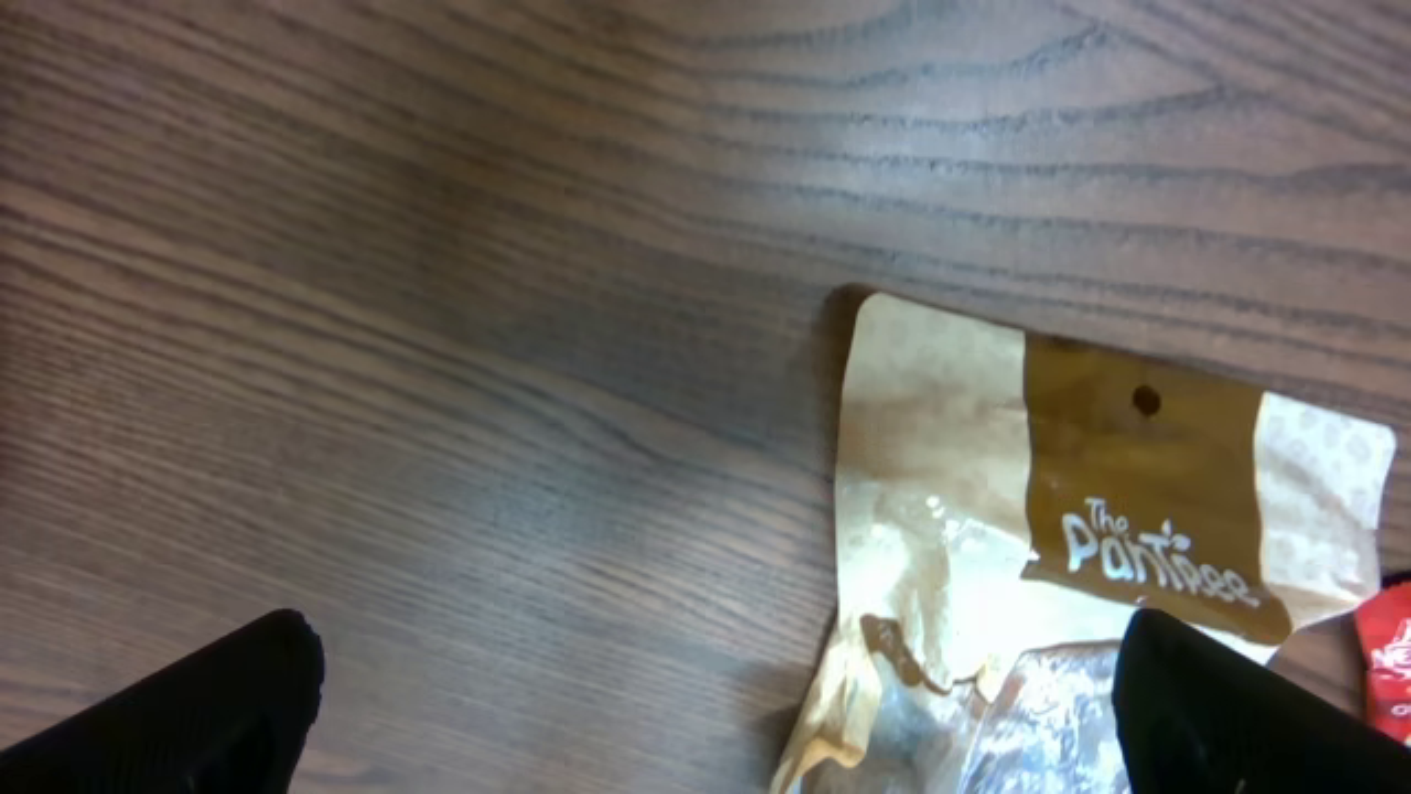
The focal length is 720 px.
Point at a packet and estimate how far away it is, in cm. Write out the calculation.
Pixel: (1081, 484)
Endpoints: (837, 545), (1299, 628)
Apparent size = √((1299 - 837)² + (628 - 545)²) = 469 px
Real size ≈ 10.8 cm
Depth = focal length × real size / apparent size = 720 × 10.8 / 469 = 16.6 cm
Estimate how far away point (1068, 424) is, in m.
0.17
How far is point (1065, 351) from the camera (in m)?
0.18
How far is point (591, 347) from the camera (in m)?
0.19
